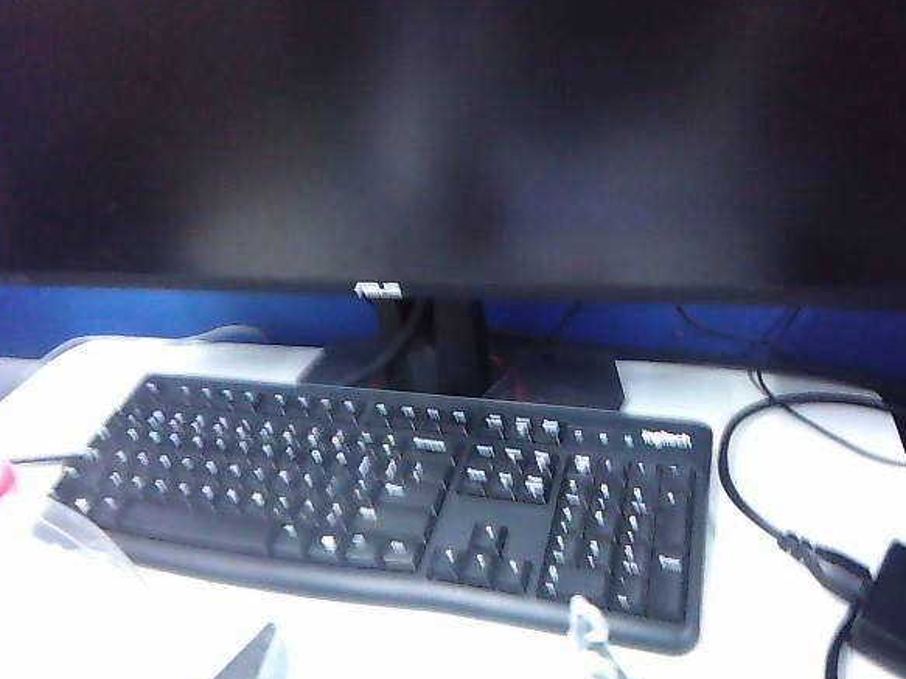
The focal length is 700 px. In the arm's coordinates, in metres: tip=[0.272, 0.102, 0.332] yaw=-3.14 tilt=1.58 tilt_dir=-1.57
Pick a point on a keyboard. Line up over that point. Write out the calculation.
Keyboard: pixel (392, 494)
Where the gripper would land: below the picture
Gap right in the picture ≈ -0.091 m
Gap up in the picture ≈ 0.265 m
Picture right, in the arm's axes = (cos(yaw), sin(yaw)) = (cos(-3.14), sin(-3.14)) = (-1.000, -0.002)
Picture up, in the arm's axes = (-sin(yaw), cos(yaw)) = (0.002, -1.000)
Move = gap right × picture right + gap up × picture up = -0.091 × (-1.000, -0.002) + 0.265 × (0.002, -1.000) = (0.092, -0.265) m
Goal = tip + move = (0.272, 0.102) + (0.092, -0.265) = (0.364, -0.163) m
Distance to move = √(0.092² + (-0.265)²) = 0.281 m
Lined up already (within 0.02 m)? 0.281 ≥ 0.02, so no
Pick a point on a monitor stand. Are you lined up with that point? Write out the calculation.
Monitor stand: pixel (454, 356)
Where the gripper would land: below the picture
Gap right in the picture ≈ -0.051 m
Gap up in the picture ≈ 0.357 m
Picture right, in the arm's axes = (cos(yaw), sin(yaw)) = (cos(-3.14), sin(-3.14)) = (-1.000, -0.002)
Picture up, in the arm's axes = (-sin(yaw), cos(yaw)) = (0.002, -1.000)
Move = gap right × picture right + gap up × picture up = -0.051 × (-1.000, -0.002) + 0.357 × (0.002, -1.000) = (0.052, -0.357) m
Goal = tip + move = (0.272, 0.102) + (0.052, -0.357) = (0.324, -0.255) m
Distance to move = √(0.052² + (-0.357)²) = 0.361 m
Lined up (within 0.02 m)? 0.361 ≥ 0.02, so no
